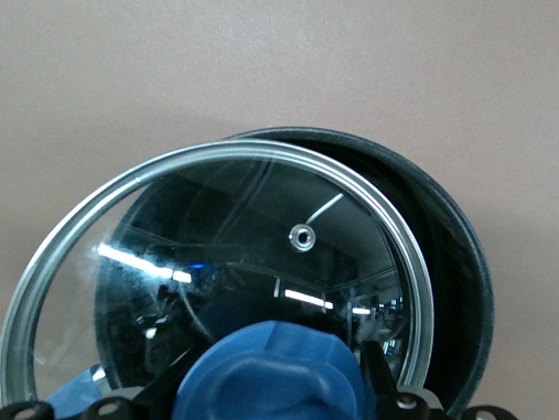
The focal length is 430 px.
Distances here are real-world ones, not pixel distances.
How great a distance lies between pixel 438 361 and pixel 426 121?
0.13 meters

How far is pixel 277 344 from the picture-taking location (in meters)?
0.13

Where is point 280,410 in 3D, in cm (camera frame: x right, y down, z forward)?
(0.0, 5.6, 12.1)

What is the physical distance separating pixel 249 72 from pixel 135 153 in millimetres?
83

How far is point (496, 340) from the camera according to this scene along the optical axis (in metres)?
0.27

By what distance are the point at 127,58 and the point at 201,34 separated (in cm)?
4.4

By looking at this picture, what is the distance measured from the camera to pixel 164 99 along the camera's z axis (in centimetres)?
25.0

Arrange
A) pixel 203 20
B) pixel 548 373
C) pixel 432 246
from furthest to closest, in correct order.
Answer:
pixel 548 373 → pixel 203 20 → pixel 432 246

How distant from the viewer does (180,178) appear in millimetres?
165

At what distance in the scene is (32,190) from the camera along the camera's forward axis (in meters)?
0.27

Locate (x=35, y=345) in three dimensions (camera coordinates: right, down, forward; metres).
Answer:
(-0.091, 0.051, 0.167)

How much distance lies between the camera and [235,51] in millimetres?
241

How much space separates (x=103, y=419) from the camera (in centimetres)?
10.6

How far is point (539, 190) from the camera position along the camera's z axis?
24.6cm

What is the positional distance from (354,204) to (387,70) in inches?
4.51

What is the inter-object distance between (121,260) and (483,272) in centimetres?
14.3

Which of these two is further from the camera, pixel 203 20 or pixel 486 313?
pixel 203 20

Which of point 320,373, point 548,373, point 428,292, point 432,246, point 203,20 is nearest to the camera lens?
point 320,373

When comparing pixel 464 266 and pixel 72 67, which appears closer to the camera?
pixel 464 266

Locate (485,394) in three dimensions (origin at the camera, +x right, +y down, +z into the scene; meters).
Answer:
(0.138, 0.123, 0.277)

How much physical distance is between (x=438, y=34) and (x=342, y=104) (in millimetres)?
66

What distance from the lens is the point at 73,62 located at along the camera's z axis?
0.25 metres

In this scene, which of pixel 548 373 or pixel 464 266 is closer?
pixel 464 266
